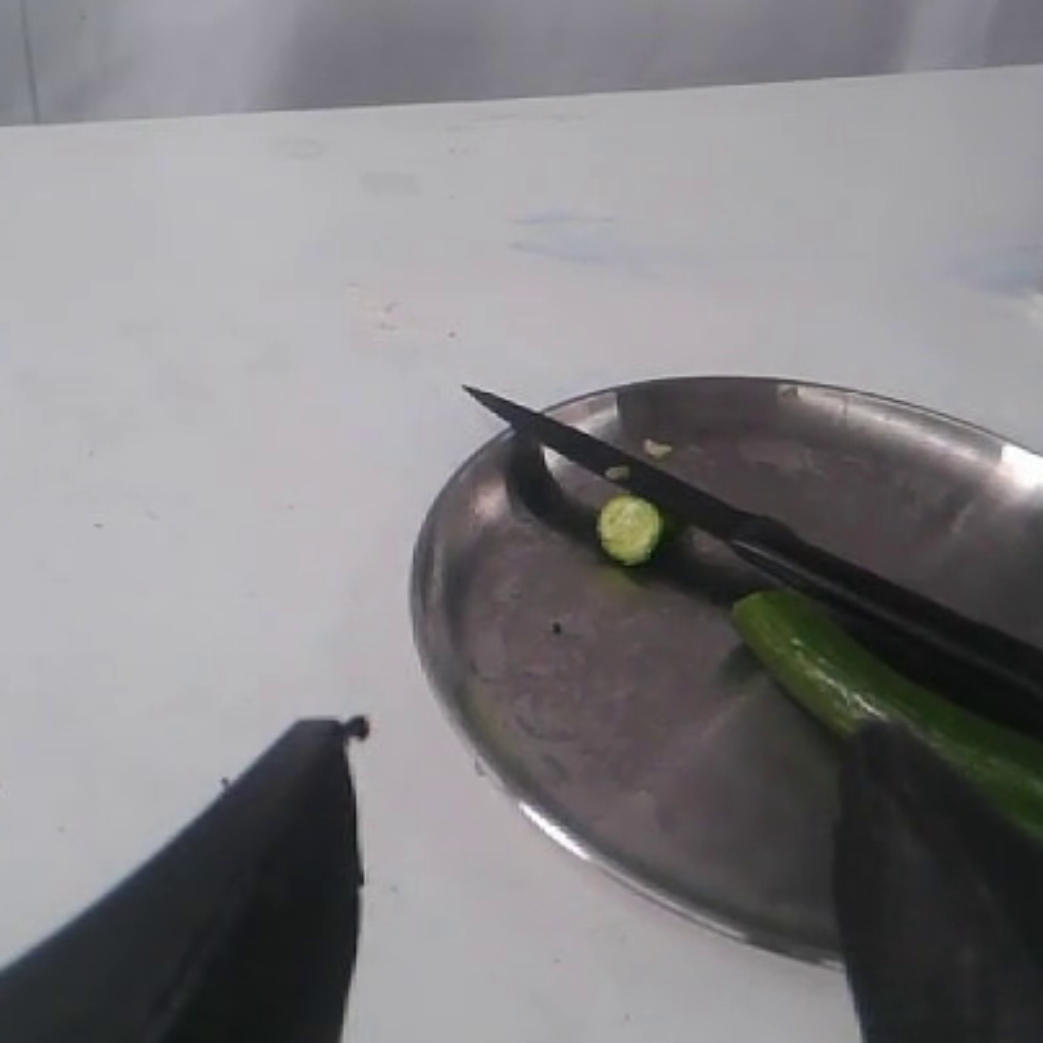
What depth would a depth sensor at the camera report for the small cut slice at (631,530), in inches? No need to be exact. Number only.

15

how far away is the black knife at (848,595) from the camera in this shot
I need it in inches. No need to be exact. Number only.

15

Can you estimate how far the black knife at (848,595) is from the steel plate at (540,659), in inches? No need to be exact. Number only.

4

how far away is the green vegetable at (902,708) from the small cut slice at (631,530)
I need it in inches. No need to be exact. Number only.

4

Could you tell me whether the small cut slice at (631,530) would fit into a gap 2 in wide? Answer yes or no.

Yes

